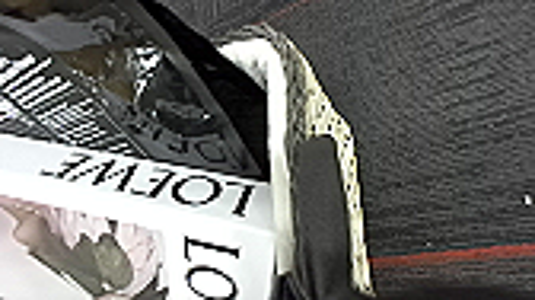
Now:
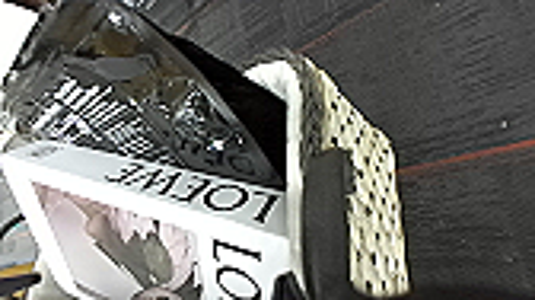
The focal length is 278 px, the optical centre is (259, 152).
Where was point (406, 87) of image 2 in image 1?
[353, 115]
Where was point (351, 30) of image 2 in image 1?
[280, 24]
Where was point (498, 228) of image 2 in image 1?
out of view
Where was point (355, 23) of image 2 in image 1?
[285, 15]
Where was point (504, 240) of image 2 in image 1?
out of view
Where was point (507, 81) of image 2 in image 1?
[531, 118]
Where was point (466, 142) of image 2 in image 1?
[456, 225]
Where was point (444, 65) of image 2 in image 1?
[417, 83]
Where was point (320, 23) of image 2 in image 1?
[238, 14]
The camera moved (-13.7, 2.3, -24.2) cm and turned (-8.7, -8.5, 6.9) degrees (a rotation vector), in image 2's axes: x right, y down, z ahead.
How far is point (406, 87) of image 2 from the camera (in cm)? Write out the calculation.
Match in image 1: (353, 115)
Lens distortion: small
Without the rotation = (353, 115) rotated by (8.7, 8.5, -6.9) degrees = (398, 52)
Shift in y = 52 - 87 = -35 px
Pixels from centre = 52 - 152 = -100 px
Depth = (focal length · move down - pixels from centre · move ahead) / shift = (278 · 2.3 - (-100) · (-24.2)) / (-35) = (639.4 - 2420) / (-35) = -1780.6 / (-35) = 50.9 cm
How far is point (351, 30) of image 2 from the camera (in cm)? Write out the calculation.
Match in image 1: (280, 24)
Lens distortion: small
Without the rotation = (280, 24) rotated by (8.7, 8.5, -6.9) degrees = (306, -39)
Shift in y = -39 - 30 = -69 px
Pixels from centre = -39 - 152 = -191 px
Depth = (focal length · move down - pixels from centre · move ahead) / shift = (278 · 2.3 - (-191) · (-24.2)) / (-69) = (639.4 - 4622.2) / (-69) = -3982.8 / (-69) = 57.7 cm
